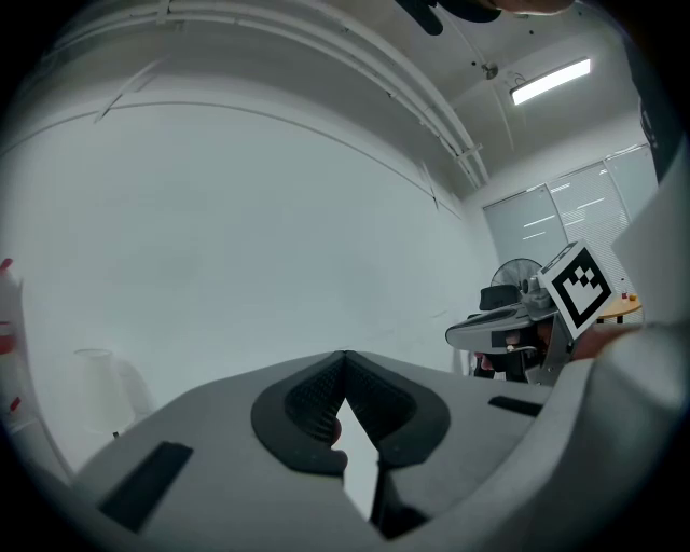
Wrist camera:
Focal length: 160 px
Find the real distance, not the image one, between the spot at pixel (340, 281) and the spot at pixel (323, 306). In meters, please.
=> Approx. 0.117 meters.
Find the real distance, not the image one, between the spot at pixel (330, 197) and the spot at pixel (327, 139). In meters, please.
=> Approx. 0.443 meters.
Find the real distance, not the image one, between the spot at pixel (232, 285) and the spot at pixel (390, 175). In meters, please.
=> Approx. 1.187 meters.
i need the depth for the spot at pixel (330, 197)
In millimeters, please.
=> Approx. 688 millimeters.
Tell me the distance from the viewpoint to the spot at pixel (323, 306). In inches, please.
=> Approx. 22.1 inches.
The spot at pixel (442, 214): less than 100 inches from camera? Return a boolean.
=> True
